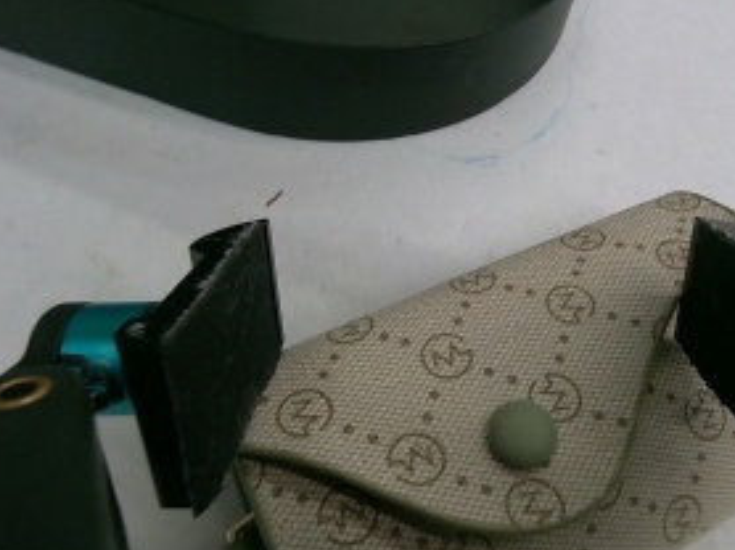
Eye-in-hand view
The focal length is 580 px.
Q: Which border of the frame, right or left, lies furthest from the beige monogram-patterned fold-over key pouch?
[1] right
[2] left
A: [2] left
Q: Which way should the beige monogram-patterned fold-over key pouch slide to get closer to the centre of the photo, left or right?
[1] right
[2] left
A: [2] left
